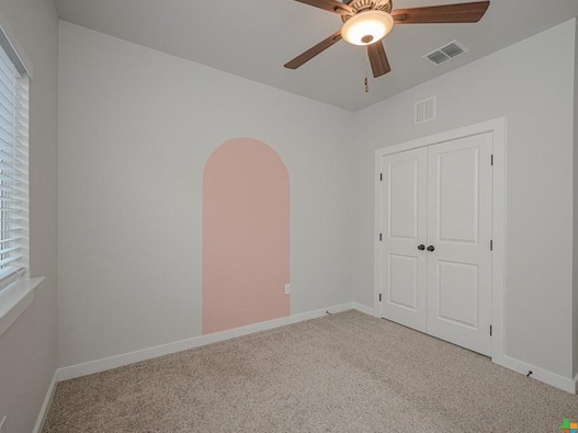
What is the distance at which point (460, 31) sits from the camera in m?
2.23

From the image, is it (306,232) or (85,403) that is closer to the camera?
(85,403)

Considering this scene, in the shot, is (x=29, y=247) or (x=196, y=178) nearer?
(x=29, y=247)

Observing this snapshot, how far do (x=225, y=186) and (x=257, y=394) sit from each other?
6.17ft

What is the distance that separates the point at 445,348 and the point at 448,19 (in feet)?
8.86

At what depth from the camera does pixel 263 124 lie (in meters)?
3.28

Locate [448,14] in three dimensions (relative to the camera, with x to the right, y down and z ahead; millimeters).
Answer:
(872, -1102, 1538)

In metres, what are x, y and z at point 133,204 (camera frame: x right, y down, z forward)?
(-1.33, -0.10, 2.56)

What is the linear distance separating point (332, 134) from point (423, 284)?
2.19 metres

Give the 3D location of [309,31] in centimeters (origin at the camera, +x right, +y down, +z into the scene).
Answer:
(17, -148, 230)

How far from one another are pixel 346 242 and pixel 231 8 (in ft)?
9.52

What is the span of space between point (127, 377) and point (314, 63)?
3153 mm

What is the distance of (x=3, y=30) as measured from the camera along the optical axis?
1268 mm

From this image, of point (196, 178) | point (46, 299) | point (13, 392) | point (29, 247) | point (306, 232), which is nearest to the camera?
point (13, 392)

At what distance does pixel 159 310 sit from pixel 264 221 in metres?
1.34

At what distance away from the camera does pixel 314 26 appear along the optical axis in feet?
7.38

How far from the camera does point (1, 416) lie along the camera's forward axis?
3.96ft

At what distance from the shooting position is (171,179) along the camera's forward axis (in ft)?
8.93

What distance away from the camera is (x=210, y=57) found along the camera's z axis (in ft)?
9.02

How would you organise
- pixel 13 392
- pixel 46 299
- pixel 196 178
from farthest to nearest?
pixel 196 178 → pixel 46 299 → pixel 13 392

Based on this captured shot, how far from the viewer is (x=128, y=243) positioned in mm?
2535

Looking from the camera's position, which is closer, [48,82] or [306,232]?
[48,82]

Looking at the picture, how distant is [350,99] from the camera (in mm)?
3596
